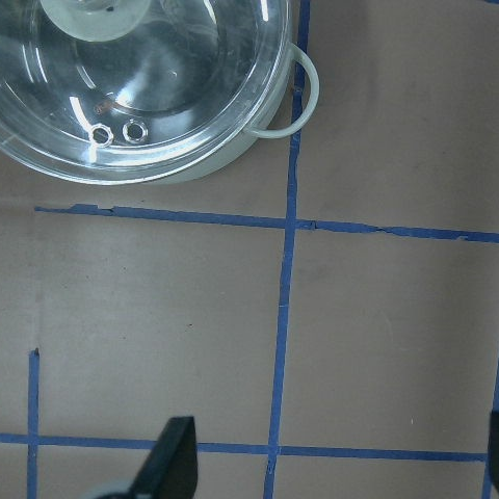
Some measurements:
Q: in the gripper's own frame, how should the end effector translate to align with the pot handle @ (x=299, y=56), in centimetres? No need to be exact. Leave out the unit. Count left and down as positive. (+2, -18)
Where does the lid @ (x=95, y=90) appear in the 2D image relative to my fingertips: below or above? above
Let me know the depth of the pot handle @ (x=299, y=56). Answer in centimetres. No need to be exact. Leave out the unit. 36
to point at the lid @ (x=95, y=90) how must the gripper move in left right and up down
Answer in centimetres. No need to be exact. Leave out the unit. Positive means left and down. (+19, -17)
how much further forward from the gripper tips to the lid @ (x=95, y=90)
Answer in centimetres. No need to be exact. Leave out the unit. 28
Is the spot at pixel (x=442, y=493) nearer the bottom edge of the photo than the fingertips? yes
